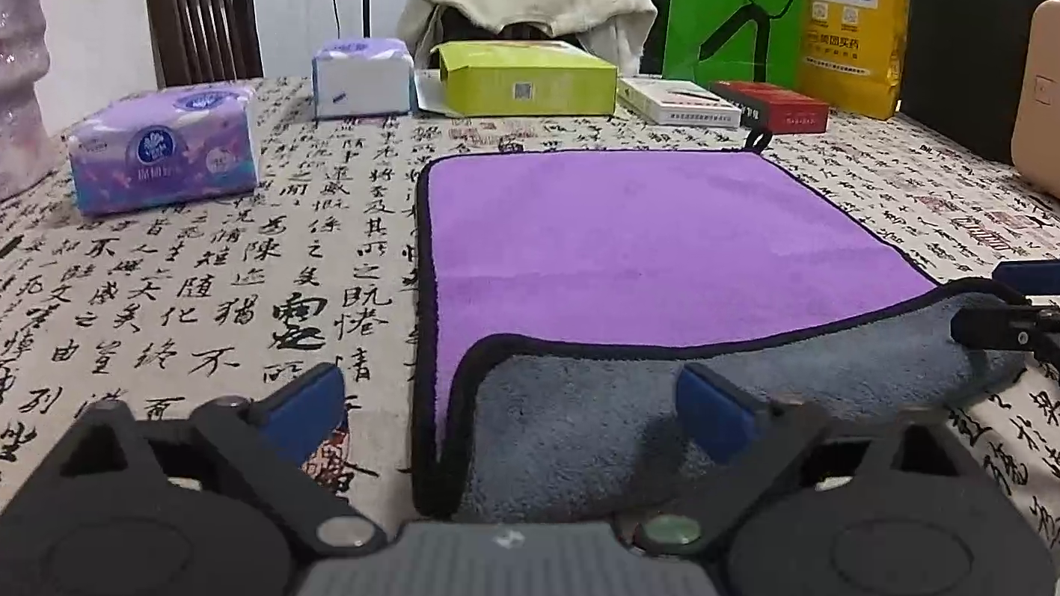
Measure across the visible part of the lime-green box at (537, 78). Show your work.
Actual span: about 17.4 cm
Edges: (441, 78), (616, 78)
Span in the image = 616 - 441 = 175 px
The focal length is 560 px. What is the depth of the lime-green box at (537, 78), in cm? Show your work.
Distance = focal length * actual span / span in the image = 560 * 17.4 / 175 = 55.7 cm
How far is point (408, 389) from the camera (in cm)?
19.5
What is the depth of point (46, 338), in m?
0.19
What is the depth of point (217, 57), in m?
0.98
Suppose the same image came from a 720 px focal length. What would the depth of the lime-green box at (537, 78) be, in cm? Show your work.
Distance = focal length * actual span / span in the image = 720 * 17.4 / 175 = 71.6 cm
